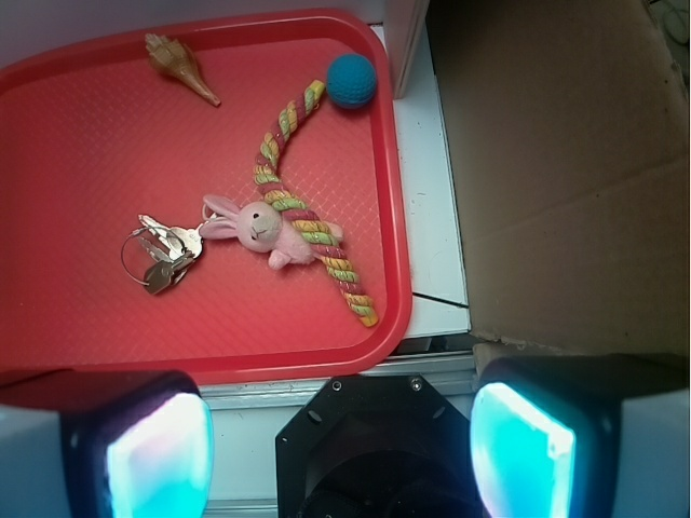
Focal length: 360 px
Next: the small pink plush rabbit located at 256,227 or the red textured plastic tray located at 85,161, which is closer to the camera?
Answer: The small pink plush rabbit
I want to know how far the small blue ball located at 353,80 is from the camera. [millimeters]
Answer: 276 mm
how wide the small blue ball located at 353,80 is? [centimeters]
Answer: 3.9 cm
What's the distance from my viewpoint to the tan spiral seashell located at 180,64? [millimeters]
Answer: 299 mm
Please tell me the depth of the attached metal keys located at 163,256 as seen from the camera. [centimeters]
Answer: 29.4 cm
